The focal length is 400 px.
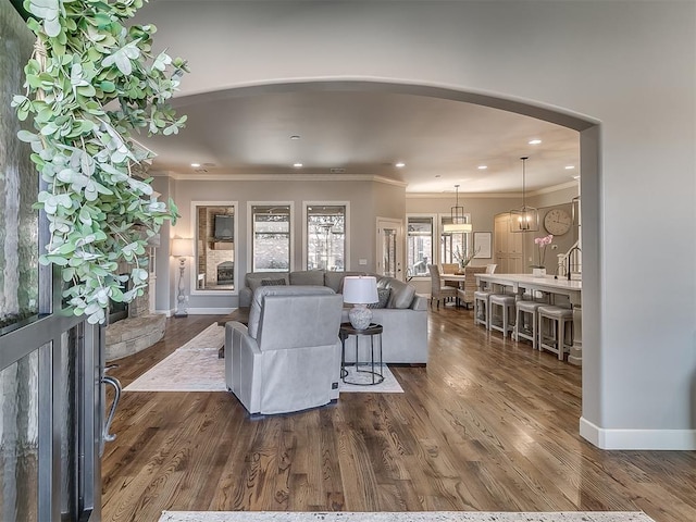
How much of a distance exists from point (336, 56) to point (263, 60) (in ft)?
1.53

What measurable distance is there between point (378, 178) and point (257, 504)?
7163mm

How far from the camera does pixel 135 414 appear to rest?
10.3ft

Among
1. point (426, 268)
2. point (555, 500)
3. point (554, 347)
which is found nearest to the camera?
point (555, 500)

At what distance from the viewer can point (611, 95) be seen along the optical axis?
2674 mm

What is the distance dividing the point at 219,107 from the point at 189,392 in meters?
3.04

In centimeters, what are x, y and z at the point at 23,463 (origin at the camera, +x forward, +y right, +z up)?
(90, -73, -46)

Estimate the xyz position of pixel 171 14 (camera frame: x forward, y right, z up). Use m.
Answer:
(2.53, -1.11, 1.55)

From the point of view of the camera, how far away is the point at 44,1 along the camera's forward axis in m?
0.71

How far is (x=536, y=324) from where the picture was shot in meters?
5.59

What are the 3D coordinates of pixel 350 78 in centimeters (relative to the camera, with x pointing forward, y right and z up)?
(259, 2, 117)

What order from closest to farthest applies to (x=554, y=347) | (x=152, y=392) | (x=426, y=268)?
1. (x=152, y=392)
2. (x=554, y=347)
3. (x=426, y=268)

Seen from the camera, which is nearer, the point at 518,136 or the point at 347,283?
the point at 347,283

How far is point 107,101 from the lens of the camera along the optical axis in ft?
2.94

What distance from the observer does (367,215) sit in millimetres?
8406

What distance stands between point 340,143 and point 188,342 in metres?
3.63

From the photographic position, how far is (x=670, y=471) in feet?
7.76

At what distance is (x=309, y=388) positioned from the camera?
3.24 metres

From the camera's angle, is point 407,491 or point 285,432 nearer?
point 407,491

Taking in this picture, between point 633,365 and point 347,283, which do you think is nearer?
point 633,365

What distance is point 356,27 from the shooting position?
2598 millimetres

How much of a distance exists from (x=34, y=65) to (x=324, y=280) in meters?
7.25

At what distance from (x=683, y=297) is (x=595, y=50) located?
1.74m
